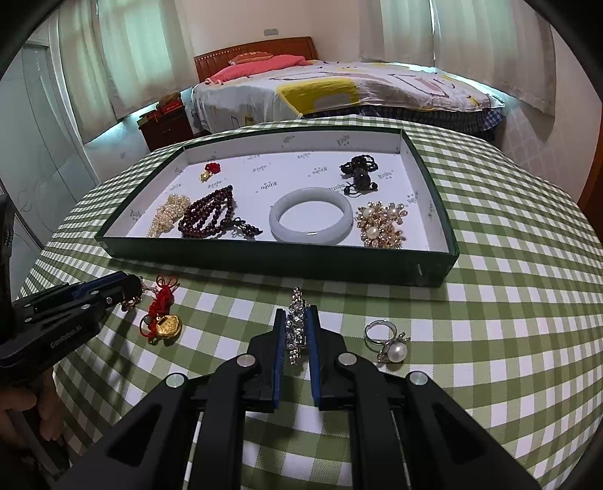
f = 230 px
1. Is a crystal brooch visible?
yes
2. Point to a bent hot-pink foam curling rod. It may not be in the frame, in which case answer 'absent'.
absent
